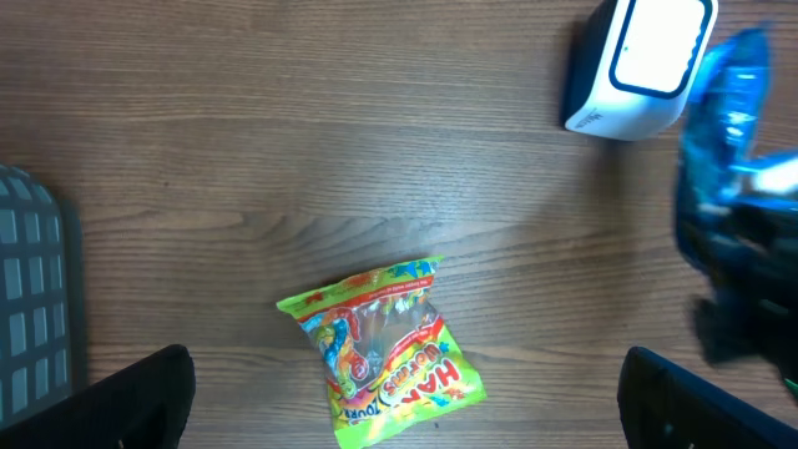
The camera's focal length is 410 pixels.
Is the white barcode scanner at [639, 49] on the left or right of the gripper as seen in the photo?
Right.

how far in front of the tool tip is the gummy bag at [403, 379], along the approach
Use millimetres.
188 mm.

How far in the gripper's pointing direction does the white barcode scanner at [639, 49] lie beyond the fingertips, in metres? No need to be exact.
0.30 m.

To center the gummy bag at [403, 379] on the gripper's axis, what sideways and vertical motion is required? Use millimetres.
Right 2 mm / down 205 mm.

